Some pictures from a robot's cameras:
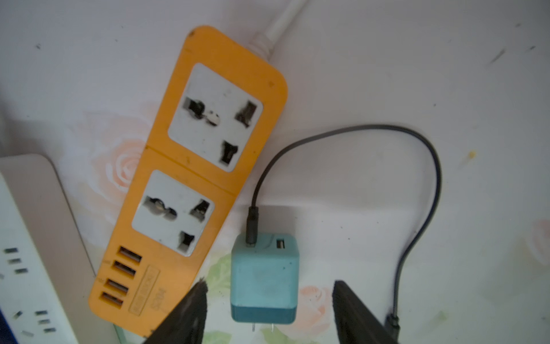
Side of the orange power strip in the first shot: left.
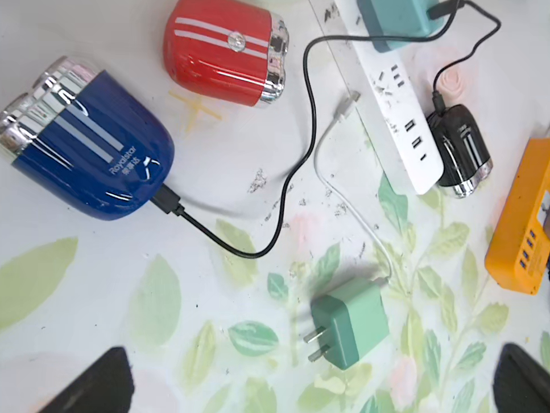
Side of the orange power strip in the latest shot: right.
